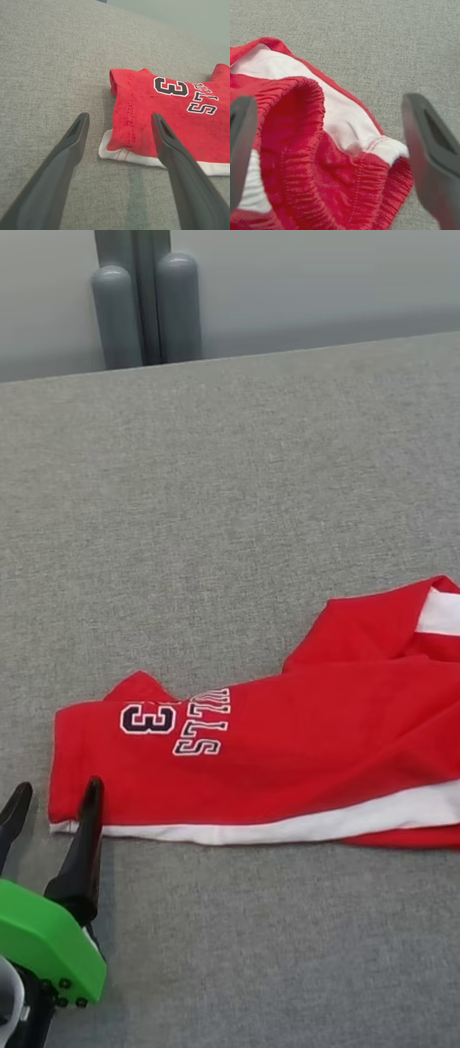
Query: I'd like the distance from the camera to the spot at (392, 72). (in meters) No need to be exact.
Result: ~0.27 m
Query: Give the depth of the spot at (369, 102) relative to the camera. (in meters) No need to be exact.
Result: ~0.25 m
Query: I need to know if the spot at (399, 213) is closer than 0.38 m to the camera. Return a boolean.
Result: true
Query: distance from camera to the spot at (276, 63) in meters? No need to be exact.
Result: ~0.25 m
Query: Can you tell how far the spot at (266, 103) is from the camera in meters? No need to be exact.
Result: ~0.16 m
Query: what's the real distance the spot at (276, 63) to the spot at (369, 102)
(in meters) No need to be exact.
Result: ~0.07 m
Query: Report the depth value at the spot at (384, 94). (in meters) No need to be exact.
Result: ~0.25 m
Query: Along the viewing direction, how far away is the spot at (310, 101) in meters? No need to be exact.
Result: ~0.17 m
